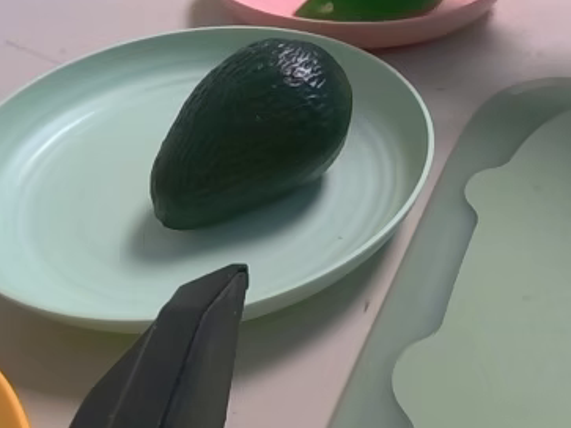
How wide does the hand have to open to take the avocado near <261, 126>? About 5.2 cm.
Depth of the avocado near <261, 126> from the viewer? About 22.7 cm.
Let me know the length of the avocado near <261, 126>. About 8.3 cm.
